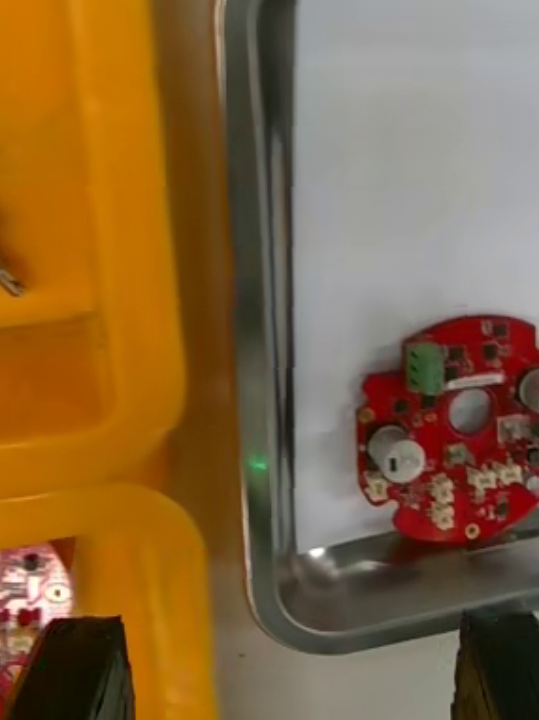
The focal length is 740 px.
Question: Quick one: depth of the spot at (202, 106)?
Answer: Approx. 222 mm.

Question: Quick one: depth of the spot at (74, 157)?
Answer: Approx. 219 mm.

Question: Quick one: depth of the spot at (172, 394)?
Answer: Approx. 185 mm.

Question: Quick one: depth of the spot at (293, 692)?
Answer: Approx. 327 mm.

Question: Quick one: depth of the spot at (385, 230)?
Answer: Approx. 250 mm.

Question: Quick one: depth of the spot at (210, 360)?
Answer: Approx. 257 mm.

